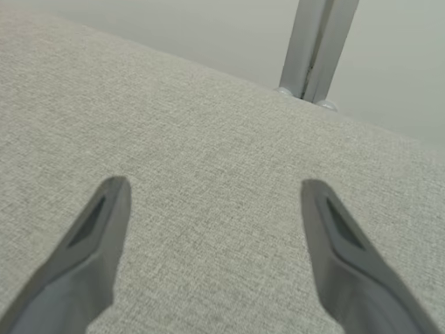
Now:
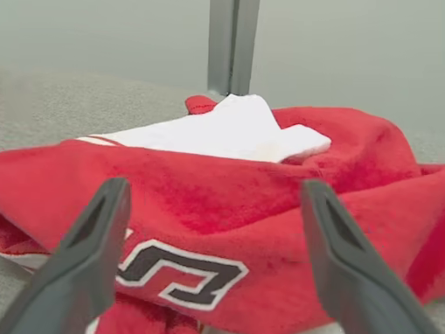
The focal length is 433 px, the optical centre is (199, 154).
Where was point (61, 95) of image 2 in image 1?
[120, 73]
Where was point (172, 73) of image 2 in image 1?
[242, 64]
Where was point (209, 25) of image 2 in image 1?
[295, 16]
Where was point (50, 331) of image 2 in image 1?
on the gripper
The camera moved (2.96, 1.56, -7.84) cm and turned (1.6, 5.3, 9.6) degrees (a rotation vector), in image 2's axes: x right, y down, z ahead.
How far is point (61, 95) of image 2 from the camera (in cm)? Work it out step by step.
Same point in image 1: (120, 73)
Lens distortion: small
Corrected for the turn = (120, 73) rotated by (-1.6, -5.3, -9.6) degrees = (67, 102)
Shift in y = 102 - 95 = 7 px, too small to triangulate
Depth ≈ 41.3 cm
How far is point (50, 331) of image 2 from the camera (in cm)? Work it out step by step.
Same point in image 1: it moves with the camera, so can't triangulate
Depth ≈ 6.8 cm
